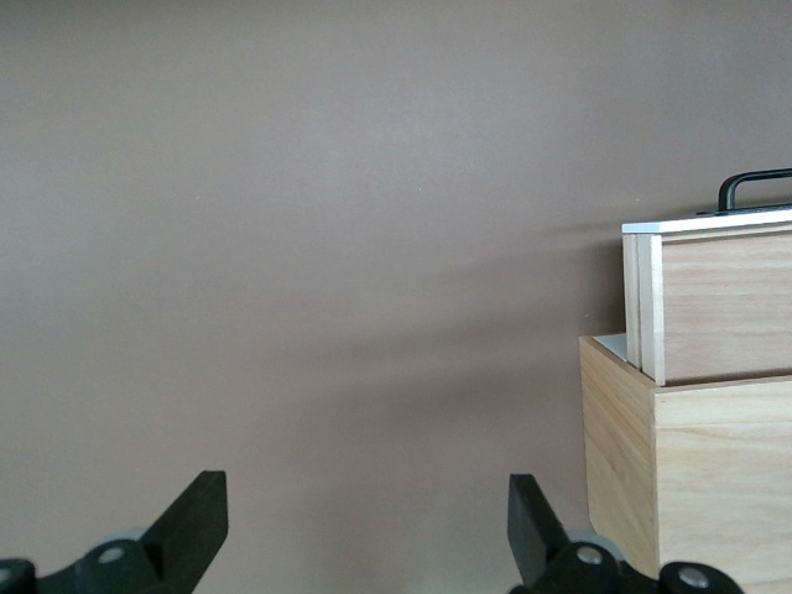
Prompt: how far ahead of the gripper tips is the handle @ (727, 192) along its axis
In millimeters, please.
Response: 288

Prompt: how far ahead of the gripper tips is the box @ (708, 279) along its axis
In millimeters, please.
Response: 291

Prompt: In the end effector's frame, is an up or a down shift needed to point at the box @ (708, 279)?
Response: up

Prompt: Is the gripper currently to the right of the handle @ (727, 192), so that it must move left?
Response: nope

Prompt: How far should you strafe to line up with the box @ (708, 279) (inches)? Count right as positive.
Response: +11.8

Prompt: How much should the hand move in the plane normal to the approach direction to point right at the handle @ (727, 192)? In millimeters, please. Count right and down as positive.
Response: +312, -139

